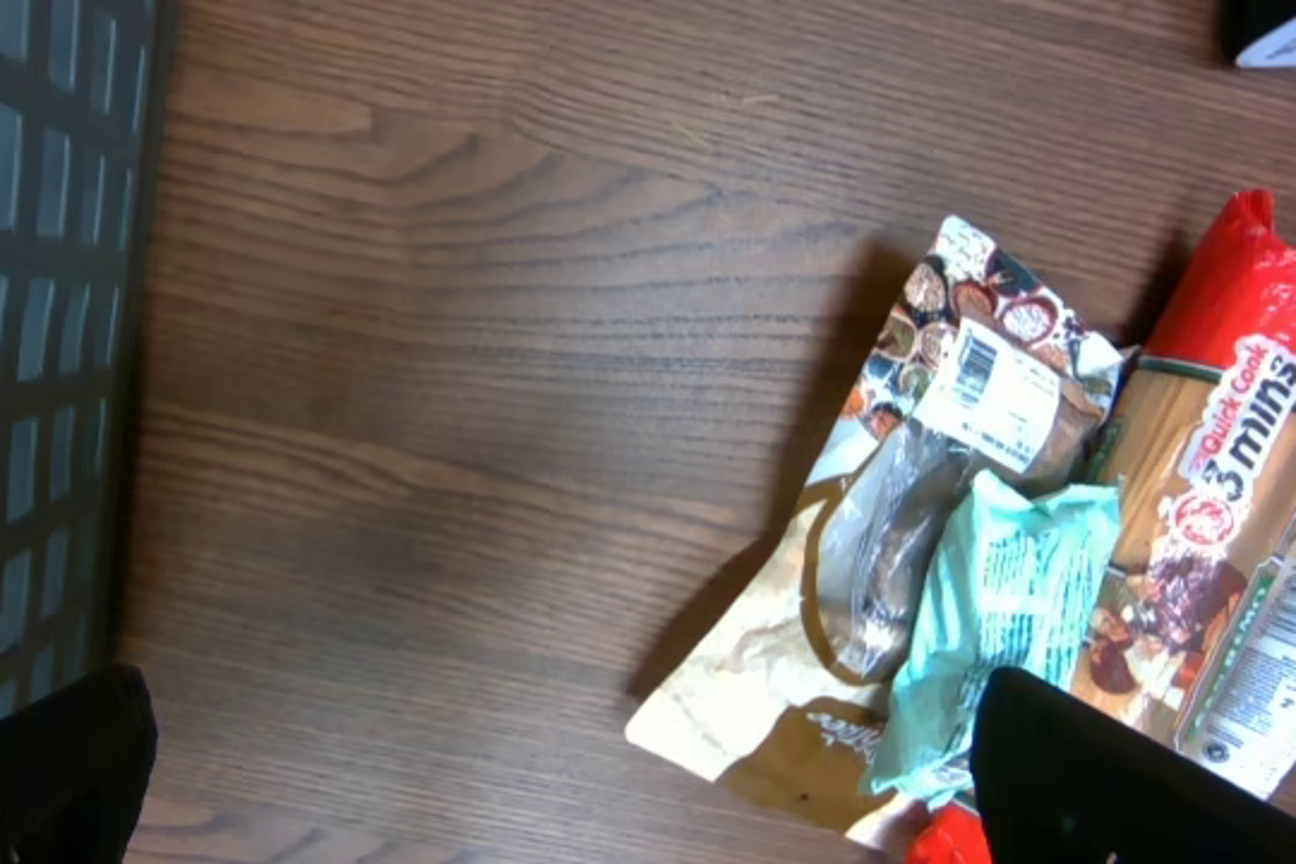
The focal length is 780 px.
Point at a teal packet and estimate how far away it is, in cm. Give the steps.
Position in the image: (1011, 589)
Edges: (917, 616), (1072, 666)
Size in the image = √((1072 - 917)² + (666 - 616)²) = 163 px
Actual size ≈ 5.6 cm
Distance = focal length × actual size / size in the image = 780 × 5.6 / 163 = 26.8 cm
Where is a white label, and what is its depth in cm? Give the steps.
Position in the image: (994, 392)
Edges: (969, 446), (1019, 350)
Size in the image = √((1019 - 969)² + (446 - 350)²) = 108 px
Actual size ≈ 3.8 cm
Distance = focal length × actual size / size in the image = 780 × 3.8 / 108 = 27.4 cm
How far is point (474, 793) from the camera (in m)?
0.32
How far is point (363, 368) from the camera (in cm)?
29.9
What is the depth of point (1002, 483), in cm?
27.0
